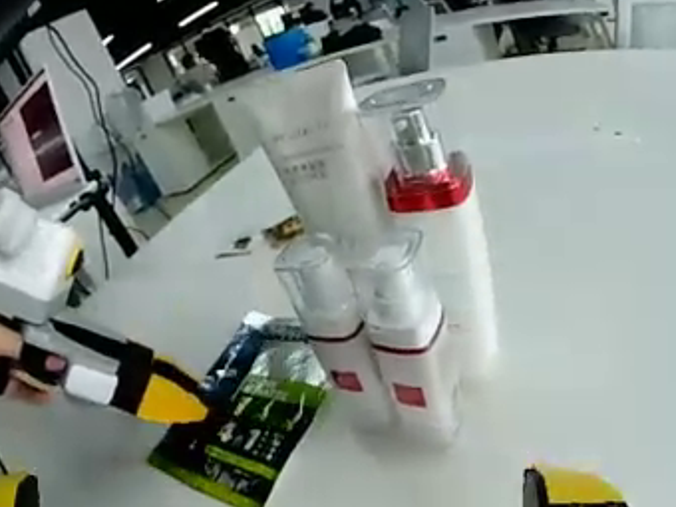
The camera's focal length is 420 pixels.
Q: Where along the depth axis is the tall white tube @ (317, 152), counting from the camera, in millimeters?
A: 196mm
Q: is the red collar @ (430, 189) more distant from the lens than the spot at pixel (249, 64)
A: No
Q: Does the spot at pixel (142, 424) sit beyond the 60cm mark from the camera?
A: No
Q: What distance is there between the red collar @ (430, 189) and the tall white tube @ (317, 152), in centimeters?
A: 5.7cm
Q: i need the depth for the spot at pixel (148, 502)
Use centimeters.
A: 22.6cm
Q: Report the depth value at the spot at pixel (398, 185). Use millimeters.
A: 182mm
